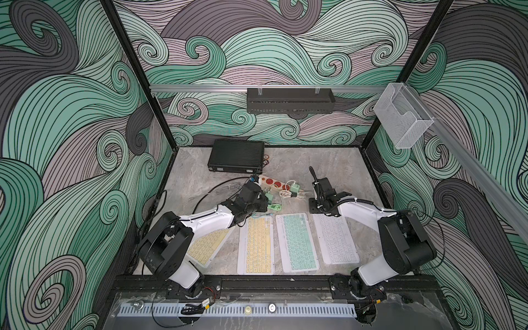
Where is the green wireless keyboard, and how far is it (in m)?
(299, 252), 0.832 m
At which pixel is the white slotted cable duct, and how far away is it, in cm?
(123, 310), 70.9 cm
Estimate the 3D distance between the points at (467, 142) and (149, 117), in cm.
130.8
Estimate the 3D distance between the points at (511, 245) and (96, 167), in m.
1.275
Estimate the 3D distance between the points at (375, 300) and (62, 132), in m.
1.143
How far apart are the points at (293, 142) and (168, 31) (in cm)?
84.4
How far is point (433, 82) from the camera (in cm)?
78.2
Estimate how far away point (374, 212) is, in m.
0.530
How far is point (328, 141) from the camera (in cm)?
125.9
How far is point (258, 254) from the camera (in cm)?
82.6
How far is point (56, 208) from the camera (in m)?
0.553
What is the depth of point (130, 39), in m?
0.823
